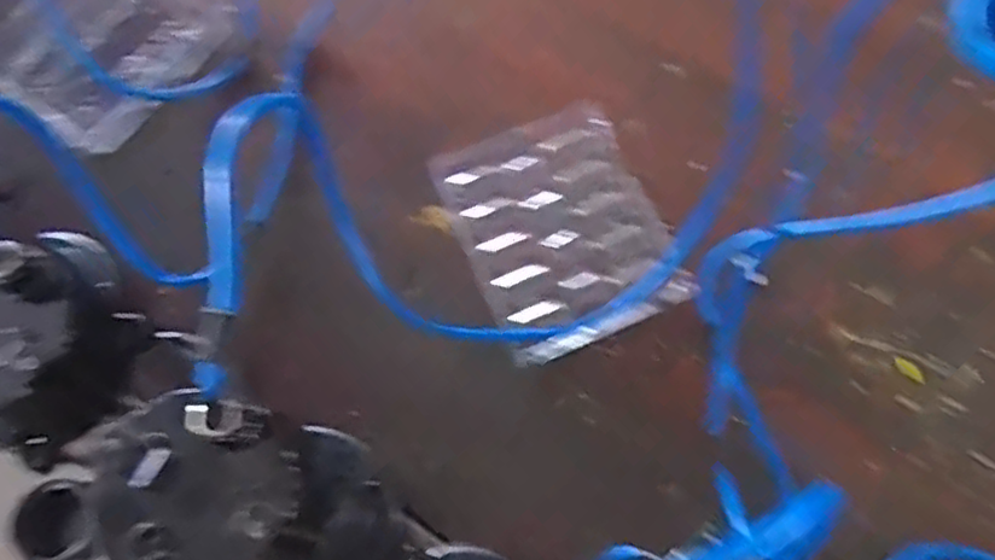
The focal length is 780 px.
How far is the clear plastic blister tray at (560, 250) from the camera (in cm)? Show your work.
Endpoints: (515, 126), (611, 334)
Physical size ≈ 17.4 cm
Size in pixels = √((611 - 515)² + (334 - 126)²) = 229 px
Distance from the camera = focal length × physical size / size in pixels = 780 × 17.4 / 229 = 59.3 cm
